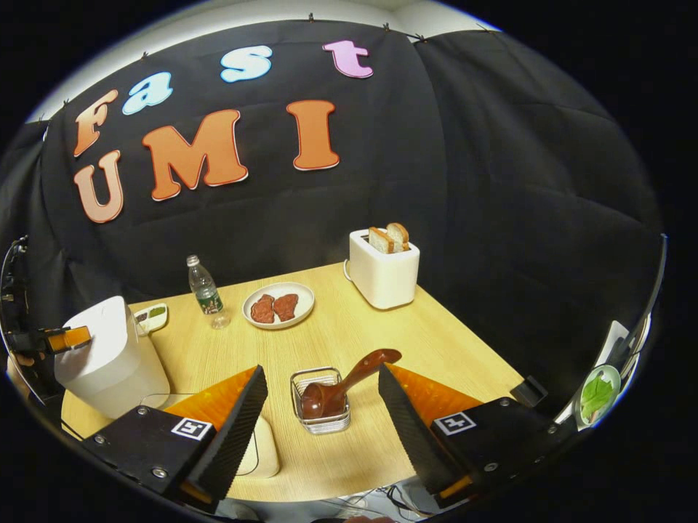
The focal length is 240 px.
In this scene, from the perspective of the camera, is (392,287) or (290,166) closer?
(392,287)

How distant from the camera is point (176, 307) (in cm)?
60.2

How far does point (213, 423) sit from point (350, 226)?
0.83 metres

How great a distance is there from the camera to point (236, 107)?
21.00 inches

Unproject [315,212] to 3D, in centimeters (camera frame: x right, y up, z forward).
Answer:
(-11.5, 19.5, 78.9)

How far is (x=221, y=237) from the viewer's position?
70.9cm

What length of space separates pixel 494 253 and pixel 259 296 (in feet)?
2.63

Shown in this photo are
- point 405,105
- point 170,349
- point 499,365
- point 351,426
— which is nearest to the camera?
point 351,426

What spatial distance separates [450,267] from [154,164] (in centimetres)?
120.9

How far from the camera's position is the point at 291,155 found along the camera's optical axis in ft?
2.23

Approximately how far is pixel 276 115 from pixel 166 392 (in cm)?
90.8

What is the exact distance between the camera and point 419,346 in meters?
0.43

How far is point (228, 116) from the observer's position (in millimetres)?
539

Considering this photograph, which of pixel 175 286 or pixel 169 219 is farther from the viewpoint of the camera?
pixel 175 286

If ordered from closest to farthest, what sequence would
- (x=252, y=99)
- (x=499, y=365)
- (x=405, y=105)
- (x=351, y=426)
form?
(x=351, y=426) → (x=499, y=365) → (x=252, y=99) → (x=405, y=105)

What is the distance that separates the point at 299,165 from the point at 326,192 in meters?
0.14

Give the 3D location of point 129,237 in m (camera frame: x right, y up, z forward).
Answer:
(-0.804, 0.110, 0.565)

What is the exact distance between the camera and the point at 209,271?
740mm

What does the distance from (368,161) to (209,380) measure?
2.880 feet

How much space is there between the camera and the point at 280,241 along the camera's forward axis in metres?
0.79

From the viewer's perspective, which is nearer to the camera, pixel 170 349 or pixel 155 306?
pixel 170 349

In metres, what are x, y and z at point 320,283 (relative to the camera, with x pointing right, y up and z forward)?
(-0.087, -0.077, 0.701)

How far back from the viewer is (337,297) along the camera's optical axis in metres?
0.62
